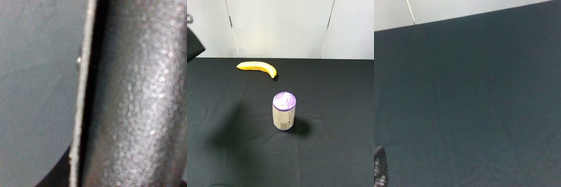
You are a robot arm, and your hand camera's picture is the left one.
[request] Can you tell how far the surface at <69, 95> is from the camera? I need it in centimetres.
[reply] 32.3 centimetres.
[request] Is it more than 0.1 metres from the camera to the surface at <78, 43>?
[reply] Yep.
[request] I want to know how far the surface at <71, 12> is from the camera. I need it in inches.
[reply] 11.3 inches.
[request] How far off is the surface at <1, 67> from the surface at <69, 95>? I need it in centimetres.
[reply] 9.6 centimetres.
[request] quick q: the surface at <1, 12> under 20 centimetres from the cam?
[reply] Nope.
